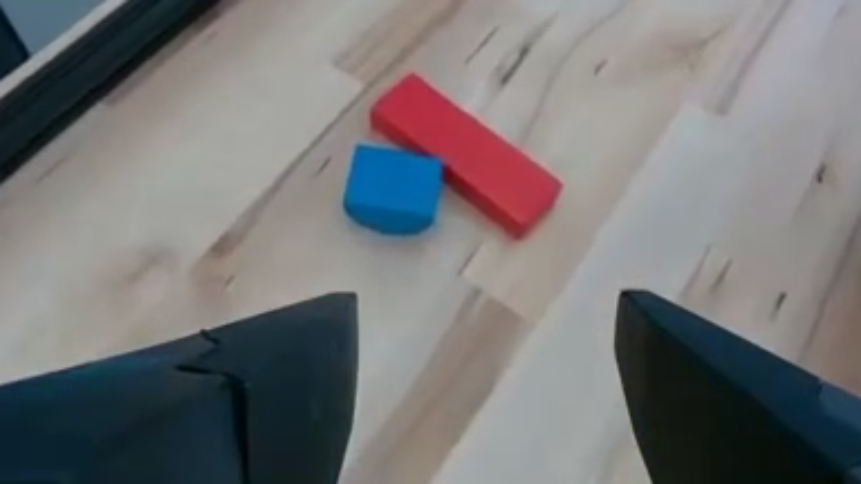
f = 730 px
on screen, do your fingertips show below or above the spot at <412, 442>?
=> above
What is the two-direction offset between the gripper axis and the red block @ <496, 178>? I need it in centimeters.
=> right 2, down 5
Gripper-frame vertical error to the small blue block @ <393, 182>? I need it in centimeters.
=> down 4
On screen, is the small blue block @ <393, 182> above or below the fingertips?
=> above
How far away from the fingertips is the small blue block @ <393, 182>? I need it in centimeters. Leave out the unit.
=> 20
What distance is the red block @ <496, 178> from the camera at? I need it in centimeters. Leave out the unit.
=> 32
